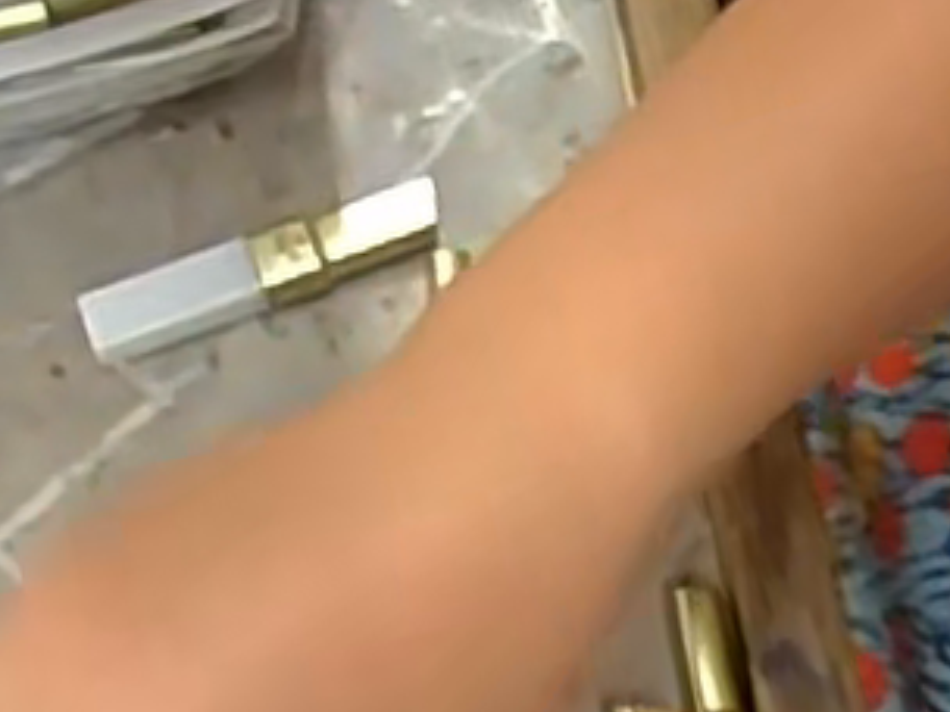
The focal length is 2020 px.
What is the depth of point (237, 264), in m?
0.407
